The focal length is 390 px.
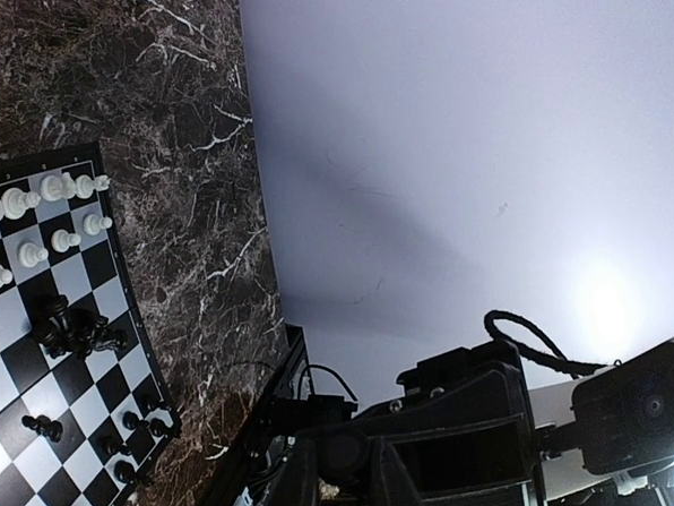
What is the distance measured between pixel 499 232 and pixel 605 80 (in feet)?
1.101

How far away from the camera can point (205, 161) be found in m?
0.452

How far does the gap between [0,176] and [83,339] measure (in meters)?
0.123

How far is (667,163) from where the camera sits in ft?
1.716

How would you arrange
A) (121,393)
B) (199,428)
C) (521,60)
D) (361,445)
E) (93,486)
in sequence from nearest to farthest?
1. (361,445)
2. (93,486)
3. (121,393)
4. (199,428)
5. (521,60)

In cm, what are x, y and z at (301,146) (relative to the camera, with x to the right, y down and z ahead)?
(-6.0, -18.1, 64.4)

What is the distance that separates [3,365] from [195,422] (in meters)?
0.264

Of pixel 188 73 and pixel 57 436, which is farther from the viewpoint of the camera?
pixel 188 73

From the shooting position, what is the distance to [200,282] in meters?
0.437

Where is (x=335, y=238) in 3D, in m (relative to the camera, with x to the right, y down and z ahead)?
(-0.003, -0.026, 0.695)

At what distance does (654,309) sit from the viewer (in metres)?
0.627

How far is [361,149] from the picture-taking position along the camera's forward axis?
629mm

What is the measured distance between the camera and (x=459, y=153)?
60.2 cm

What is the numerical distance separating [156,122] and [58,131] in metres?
0.130

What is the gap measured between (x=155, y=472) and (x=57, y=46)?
1.300 ft

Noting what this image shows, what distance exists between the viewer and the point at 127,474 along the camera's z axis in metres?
0.252

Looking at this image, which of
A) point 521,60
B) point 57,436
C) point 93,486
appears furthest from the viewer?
point 521,60

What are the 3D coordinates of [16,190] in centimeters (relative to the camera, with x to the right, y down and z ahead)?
(-19.9, -3.9, 18.2)

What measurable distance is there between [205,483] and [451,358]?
387mm

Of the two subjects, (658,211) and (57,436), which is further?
(658,211)

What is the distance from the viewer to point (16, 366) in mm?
180

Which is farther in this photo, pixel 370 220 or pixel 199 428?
pixel 370 220

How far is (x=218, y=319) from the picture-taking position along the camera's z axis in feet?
1.553
